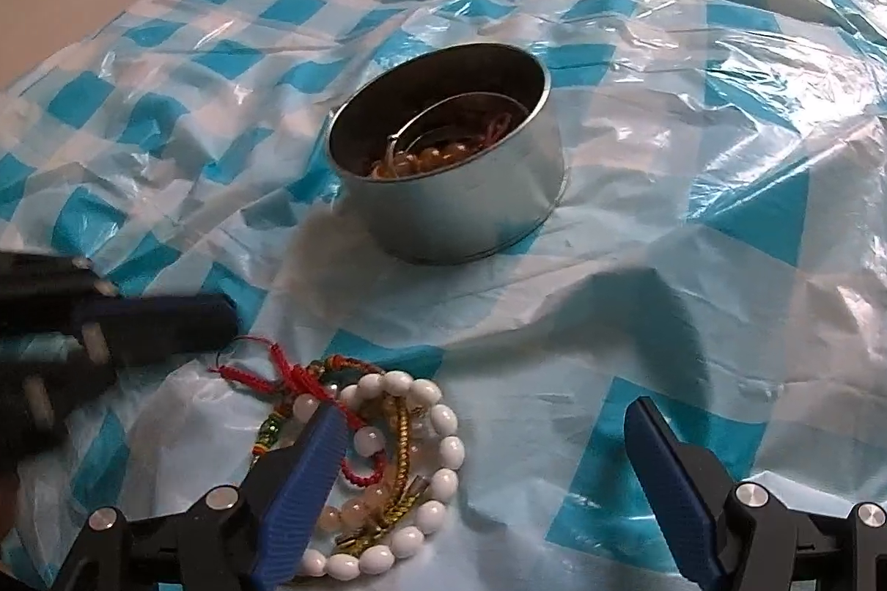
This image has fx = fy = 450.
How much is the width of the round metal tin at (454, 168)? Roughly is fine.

Around 85 mm across.

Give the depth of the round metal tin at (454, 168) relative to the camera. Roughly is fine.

It's about 145 mm away.

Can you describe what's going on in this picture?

A gripper with blue-padded jaws is open near a pile of beaded bracelets, including one with white beads and others with red and gold parts. Behind them is a round metal tin with more beads inside, and another dark gripper reaches in from the left.

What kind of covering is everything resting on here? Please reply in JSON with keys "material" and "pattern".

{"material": "shiny, wrinkled plastic", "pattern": "blue and white checks"}

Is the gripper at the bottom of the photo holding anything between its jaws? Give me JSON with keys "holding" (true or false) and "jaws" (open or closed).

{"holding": false, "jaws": "open"}

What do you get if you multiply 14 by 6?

84

